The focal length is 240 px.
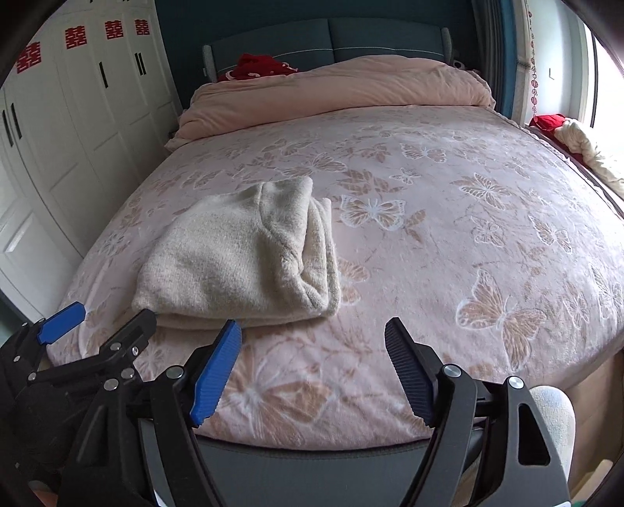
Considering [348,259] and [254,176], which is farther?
[254,176]

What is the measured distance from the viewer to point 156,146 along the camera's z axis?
139.8 centimetres

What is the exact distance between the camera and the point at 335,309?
0.26 metres

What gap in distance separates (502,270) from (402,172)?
0.30 meters

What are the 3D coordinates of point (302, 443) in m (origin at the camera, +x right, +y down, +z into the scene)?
(-0.009, 0.173, 0.184)

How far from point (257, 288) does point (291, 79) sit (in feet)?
3.48

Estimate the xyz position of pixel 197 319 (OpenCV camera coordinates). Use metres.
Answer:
(-0.138, 0.069, 0.264)

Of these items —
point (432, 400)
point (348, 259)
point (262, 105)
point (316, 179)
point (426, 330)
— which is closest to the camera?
point (432, 400)

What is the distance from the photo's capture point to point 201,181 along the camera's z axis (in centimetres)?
58.1

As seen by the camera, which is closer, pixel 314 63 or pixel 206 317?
pixel 206 317

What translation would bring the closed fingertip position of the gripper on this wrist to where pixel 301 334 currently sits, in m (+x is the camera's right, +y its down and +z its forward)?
(-0.012, 0.043, 0.131)

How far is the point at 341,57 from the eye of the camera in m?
1.26

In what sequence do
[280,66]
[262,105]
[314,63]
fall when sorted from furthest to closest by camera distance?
[314,63], [280,66], [262,105]

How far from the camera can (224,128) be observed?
882mm

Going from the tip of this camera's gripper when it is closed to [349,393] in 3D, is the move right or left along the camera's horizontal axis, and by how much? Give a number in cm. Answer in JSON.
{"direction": "right", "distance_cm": 3.7}

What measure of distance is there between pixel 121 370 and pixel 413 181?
51.0 cm

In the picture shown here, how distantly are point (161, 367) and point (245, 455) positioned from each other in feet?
0.49

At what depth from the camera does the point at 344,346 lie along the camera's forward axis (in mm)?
243

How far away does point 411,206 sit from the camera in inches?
15.19

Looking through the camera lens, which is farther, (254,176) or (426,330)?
(254,176)

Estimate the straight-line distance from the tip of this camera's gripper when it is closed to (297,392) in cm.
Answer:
13.0

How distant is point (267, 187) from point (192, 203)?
25.7 centimetres

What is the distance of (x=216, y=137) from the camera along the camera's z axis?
0.88 metres

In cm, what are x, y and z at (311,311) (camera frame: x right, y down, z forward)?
(0.0, 4.9, 23.6)

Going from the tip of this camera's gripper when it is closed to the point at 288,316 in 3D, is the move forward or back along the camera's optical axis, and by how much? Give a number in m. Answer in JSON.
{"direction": "forward", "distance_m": 0.105}

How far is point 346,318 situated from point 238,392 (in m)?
0.14

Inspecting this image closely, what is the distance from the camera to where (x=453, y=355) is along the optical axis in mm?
210
